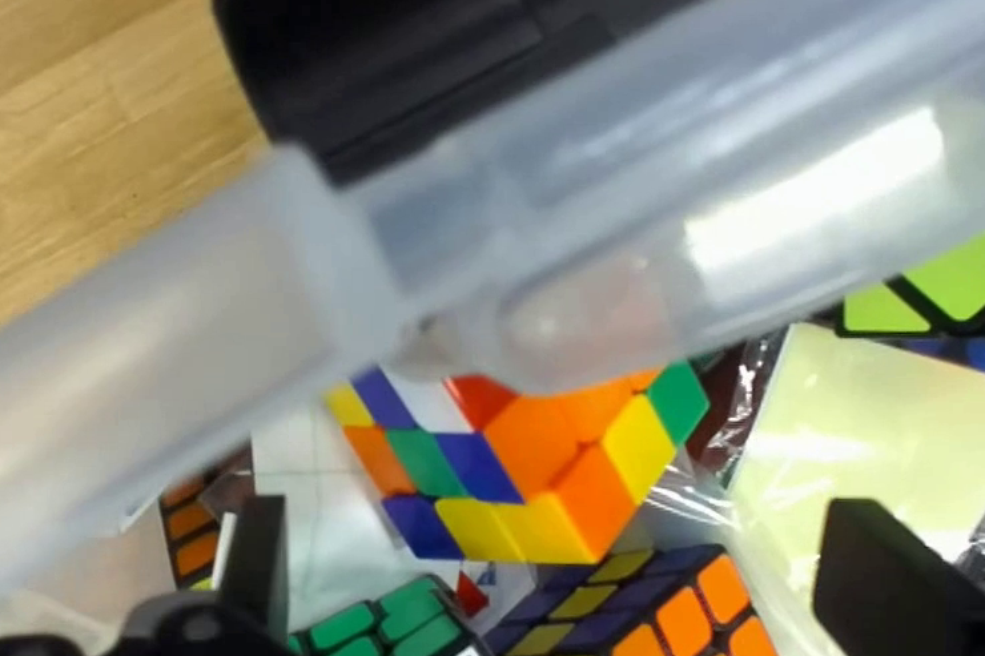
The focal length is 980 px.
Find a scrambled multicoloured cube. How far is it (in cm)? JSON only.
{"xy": [513, 474], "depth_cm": 19.5}
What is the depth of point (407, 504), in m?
0.224
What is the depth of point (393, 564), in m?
0.238
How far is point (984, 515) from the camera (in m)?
0.246
